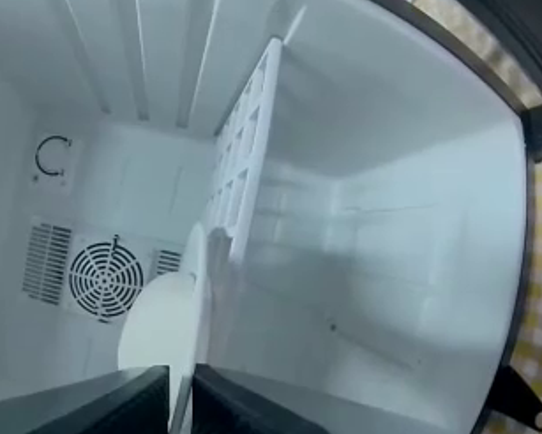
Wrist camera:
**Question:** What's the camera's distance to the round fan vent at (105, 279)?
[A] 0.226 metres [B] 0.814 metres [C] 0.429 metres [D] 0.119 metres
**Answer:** [A]

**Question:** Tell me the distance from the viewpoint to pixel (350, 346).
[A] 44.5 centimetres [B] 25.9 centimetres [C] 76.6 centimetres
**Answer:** [B]

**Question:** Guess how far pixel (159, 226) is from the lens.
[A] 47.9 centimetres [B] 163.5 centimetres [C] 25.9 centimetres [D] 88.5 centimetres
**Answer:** [C]

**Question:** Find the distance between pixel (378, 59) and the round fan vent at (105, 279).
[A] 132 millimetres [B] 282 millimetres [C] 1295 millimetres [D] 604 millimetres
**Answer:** [B]

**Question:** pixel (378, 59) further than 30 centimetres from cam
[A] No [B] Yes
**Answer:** [A]

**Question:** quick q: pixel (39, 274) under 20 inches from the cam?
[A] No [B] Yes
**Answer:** [B]

